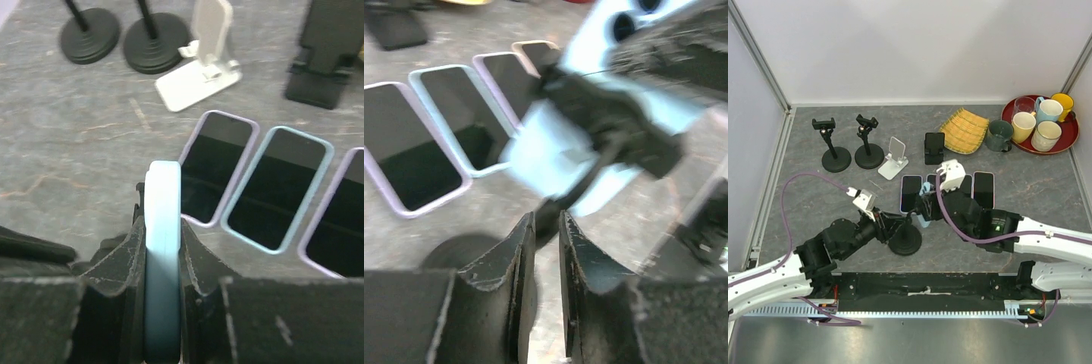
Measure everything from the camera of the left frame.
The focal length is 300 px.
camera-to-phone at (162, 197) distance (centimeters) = 11.6
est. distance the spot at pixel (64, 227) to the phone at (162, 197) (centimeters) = 32.0
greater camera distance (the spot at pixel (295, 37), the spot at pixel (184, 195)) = spot at pixel (295, 37)
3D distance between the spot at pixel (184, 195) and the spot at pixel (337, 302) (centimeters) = 33.5
